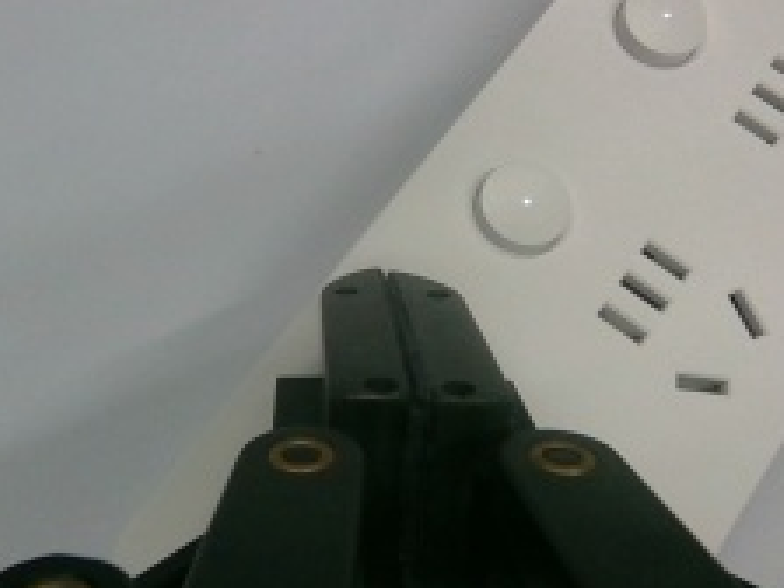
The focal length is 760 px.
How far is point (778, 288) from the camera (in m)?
0.119
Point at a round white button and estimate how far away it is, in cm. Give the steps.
Position in the image: (530, 204)
Edge pixels: (474, 208), (572, 208)
Apparent size = 572 − 474 = 98 px
Physical size ≈ 1.6 cm
Distance = focal length × physical size / apparent size = 760 × 1.6 / 98 = 12.4 cm
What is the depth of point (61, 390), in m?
0.139
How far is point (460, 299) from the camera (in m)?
0.109
